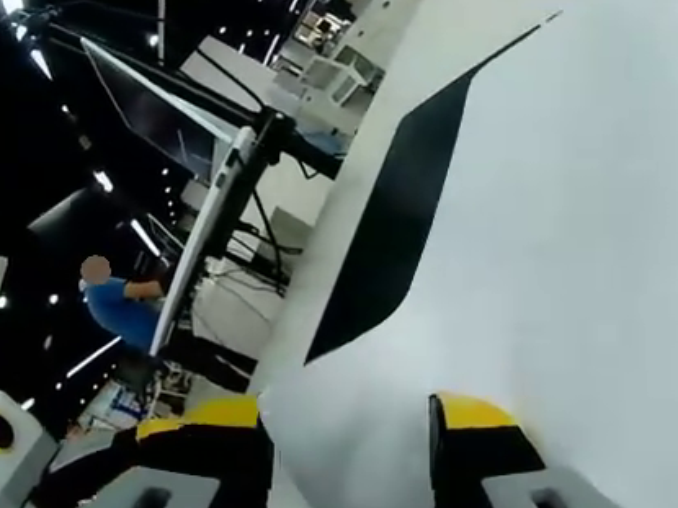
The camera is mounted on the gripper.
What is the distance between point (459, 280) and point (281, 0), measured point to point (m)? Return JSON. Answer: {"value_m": 5.765}
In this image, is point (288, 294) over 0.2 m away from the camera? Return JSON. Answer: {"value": true}
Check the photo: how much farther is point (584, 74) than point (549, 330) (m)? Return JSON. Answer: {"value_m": 0.023}
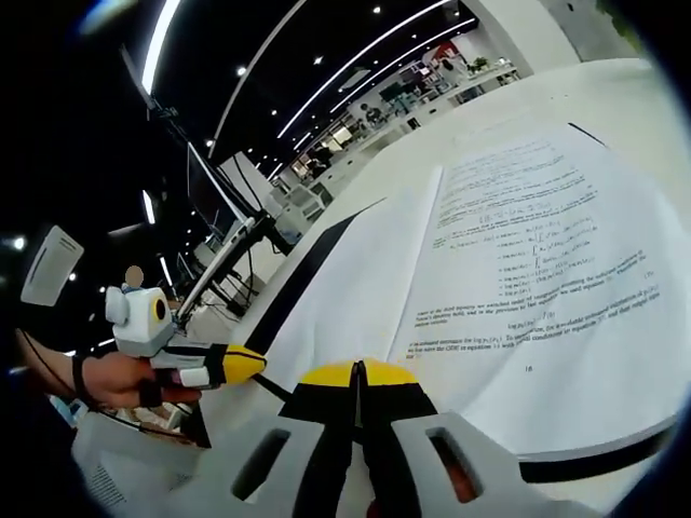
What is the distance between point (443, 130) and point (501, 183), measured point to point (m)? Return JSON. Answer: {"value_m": 0.472}
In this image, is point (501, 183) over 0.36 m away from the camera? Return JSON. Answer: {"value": false}
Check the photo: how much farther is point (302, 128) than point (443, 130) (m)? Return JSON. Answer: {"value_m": 4.404}
